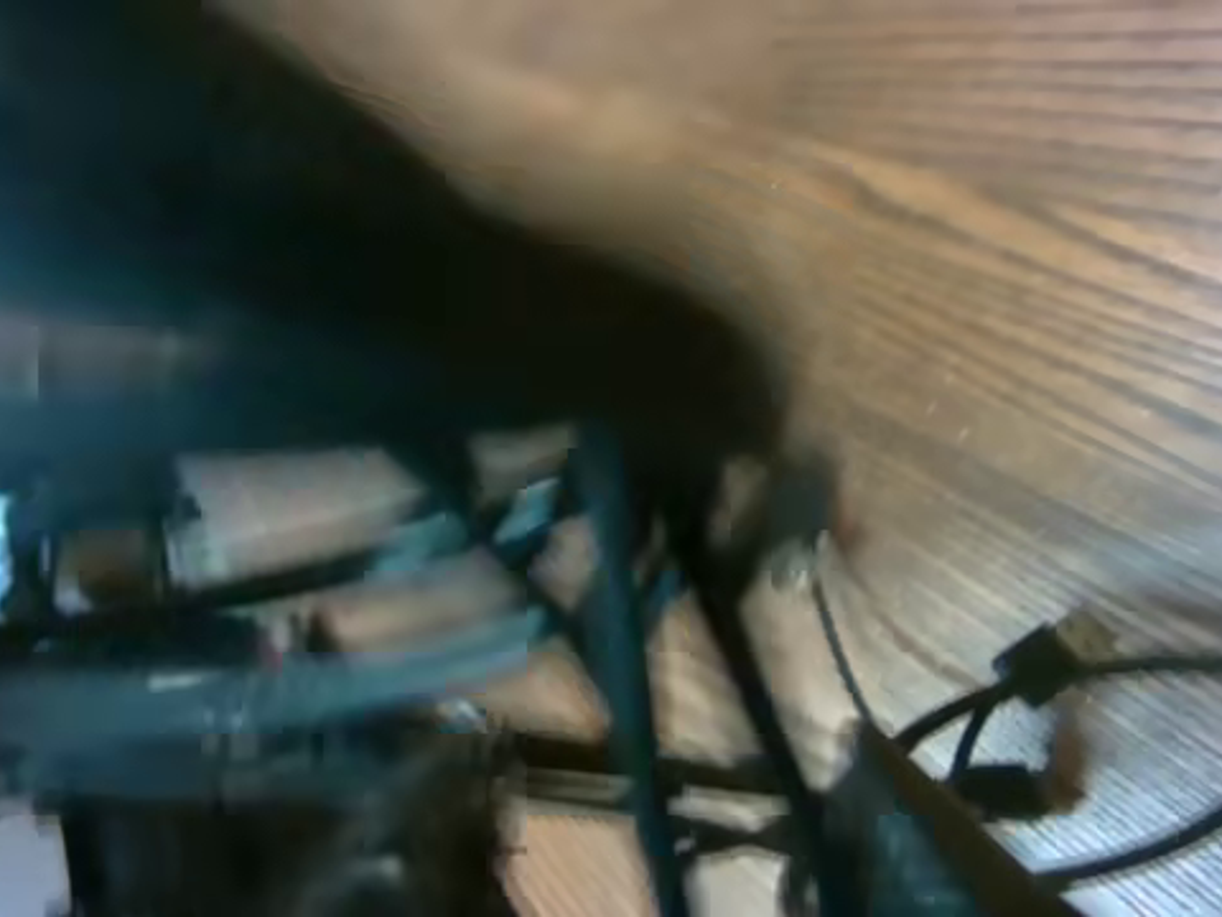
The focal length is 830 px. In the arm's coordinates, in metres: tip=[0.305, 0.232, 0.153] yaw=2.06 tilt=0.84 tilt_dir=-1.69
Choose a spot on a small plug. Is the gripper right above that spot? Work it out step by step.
Small plug: pixel (1047, 661)
Where the gripper would land: (1105, 597)
Error right in the picture ≈ -0.015 m
Error up in the picture ≈ -0.019 m
Picture right, in the arm's axes = (cos(yaw), sin(yaw)) = (cos(2.06), sin(2.06)) = (-0.470, 0.883)
Picture up, in the arm's axes = (-sin(yaw), cos(yaw)) = (-0.883, -0.470)
Move = error right × picture right + error up × picture up = -0.015 × (-0.470, 0.883) + (-0.019) × (-0.883, -0.470) = (0.024, -0.004) m
Target = tip + move = (0.305, 0.232) + (0.024, -0.004) = (0.329, 0.228) m
Distance to move = √(0.024² + (-0.004)²) = 0.024 m
Lined up (within 0.02 m)? 0.024 ≥ 0.02, so no
